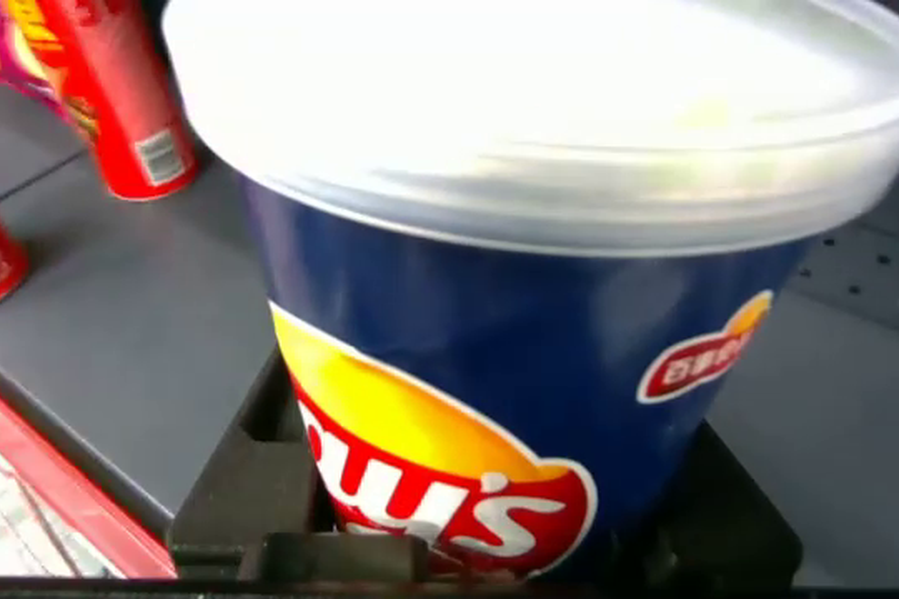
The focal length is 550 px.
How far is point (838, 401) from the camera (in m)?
0.279
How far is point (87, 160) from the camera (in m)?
0.414
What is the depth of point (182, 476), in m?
0.252
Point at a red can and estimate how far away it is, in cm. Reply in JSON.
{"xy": [84, 34], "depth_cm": 29.1}
